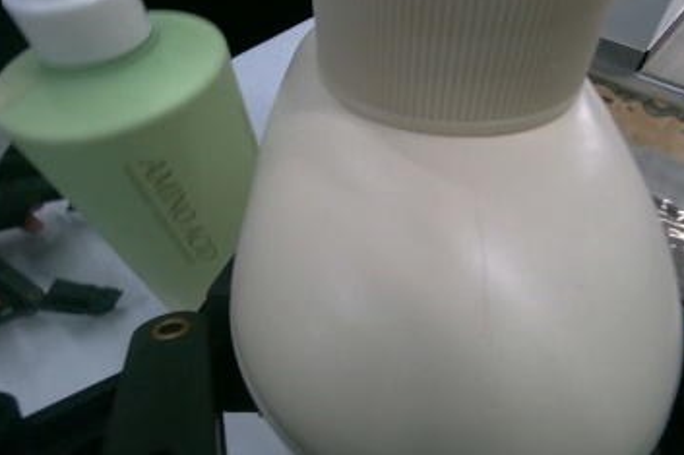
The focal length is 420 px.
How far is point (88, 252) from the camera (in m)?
0.323
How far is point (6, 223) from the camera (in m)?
0.294
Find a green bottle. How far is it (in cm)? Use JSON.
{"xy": [128, 144], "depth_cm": 12.9}
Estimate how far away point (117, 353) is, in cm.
27.2
